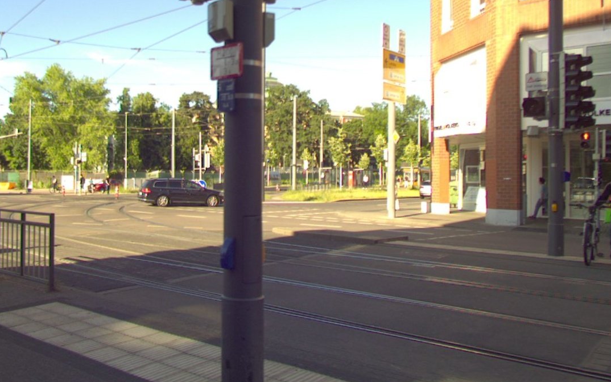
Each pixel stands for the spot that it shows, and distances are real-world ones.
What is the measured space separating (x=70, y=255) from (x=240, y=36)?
8.33 m

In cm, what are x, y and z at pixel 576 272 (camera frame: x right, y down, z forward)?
(417, 123, 973)

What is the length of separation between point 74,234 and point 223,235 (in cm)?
387

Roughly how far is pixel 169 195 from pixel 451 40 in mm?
14881

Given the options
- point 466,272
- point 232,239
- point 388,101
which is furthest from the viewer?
point 388,101

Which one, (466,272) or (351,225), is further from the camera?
(351,225)

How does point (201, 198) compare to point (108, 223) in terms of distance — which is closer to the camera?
point (108, 223)

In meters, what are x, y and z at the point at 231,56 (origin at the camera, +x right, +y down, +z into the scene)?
(-0.44, -0.77, 3.31)

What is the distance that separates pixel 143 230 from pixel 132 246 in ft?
11.9

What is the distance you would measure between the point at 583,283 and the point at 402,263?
271cm

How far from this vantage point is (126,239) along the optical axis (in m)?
13.2

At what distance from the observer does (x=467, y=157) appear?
30.1 meters

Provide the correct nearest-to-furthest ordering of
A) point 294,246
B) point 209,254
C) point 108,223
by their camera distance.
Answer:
1. point 209,254
2. point 294,246
3. point 108,223

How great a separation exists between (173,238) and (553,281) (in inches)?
324

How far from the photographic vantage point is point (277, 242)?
13162 millimetres

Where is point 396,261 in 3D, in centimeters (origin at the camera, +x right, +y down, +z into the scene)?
(160, 123, 1073)

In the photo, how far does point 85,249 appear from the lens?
11.3 m

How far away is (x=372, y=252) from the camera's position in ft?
39.1

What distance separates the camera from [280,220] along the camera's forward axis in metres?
22.1

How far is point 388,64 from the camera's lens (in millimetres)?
22639

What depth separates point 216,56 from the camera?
336cm

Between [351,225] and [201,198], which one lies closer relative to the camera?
[351,225]

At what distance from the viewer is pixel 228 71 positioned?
10.9ft
